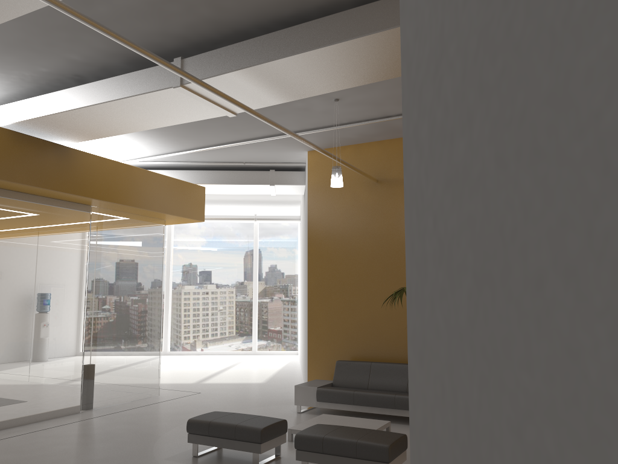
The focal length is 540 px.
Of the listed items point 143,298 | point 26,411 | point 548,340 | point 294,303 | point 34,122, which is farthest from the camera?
point 294,303

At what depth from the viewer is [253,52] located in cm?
531

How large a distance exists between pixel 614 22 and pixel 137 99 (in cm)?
613

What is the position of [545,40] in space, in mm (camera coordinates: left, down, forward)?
(-333, -269, 754)

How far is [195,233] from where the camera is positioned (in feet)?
58.3

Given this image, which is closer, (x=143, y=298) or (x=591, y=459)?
(x=591, y=459)

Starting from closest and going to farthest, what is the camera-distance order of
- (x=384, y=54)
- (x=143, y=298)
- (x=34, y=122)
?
1. (x=384, y=54)
2. (x=34, y=122)
3. (x=143, y=298)

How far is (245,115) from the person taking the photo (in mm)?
8070

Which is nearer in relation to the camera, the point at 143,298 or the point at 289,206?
the point at 143,298

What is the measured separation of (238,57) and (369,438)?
3.96m

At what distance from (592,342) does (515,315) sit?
22 centimetres

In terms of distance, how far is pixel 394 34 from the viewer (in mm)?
4742

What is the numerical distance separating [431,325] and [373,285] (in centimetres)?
781

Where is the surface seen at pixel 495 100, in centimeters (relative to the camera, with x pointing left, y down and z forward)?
(-33, -23, 93)

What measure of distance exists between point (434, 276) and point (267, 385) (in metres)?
10.3

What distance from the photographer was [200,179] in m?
11.0

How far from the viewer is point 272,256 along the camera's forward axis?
1778 centimetres

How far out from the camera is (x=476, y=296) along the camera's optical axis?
40.3 inches

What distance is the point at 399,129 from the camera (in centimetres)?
872

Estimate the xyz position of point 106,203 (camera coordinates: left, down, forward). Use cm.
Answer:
(327, -45, 863)

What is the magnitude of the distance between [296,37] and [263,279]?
13.1 metres

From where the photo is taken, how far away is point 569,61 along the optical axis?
0.69 meters

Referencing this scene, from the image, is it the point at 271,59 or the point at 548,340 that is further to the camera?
the point at 271,59
